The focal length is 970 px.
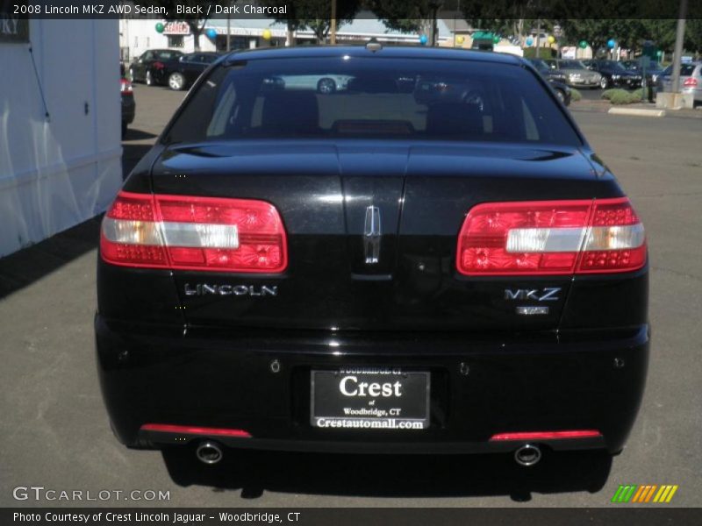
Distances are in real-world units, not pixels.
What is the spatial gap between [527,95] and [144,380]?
2.02 meters

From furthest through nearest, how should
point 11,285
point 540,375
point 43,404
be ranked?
point 11,285 > point 43,404 > point 540,375

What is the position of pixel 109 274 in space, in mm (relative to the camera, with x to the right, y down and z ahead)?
(-783, 38, 3129)

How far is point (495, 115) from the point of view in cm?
393

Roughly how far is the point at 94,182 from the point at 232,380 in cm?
614

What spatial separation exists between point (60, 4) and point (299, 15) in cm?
4130

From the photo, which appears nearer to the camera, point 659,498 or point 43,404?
point 659,498

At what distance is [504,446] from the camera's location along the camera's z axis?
3.06 meters

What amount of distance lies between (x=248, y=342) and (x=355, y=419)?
0.42 metres

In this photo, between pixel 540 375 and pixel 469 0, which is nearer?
pixel 540 375

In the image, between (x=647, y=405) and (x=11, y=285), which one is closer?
(x=647, y=405)

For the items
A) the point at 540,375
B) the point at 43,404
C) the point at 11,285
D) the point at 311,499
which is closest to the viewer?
the point at 540,375

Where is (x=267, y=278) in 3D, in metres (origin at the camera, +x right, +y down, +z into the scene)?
(-0.26, 0.05, 2.96)

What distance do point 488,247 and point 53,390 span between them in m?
2.55

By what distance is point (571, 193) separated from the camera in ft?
9.92

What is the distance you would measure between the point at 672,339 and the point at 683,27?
82.0 feet

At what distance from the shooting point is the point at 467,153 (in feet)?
10.6

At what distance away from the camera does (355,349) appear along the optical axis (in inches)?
116

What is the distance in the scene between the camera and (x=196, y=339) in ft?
9.78

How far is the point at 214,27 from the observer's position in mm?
66375

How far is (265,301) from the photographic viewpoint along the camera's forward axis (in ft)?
9.77

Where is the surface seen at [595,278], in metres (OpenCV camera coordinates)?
(0.77, 0.05, 3.02)

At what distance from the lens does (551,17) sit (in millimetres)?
62562
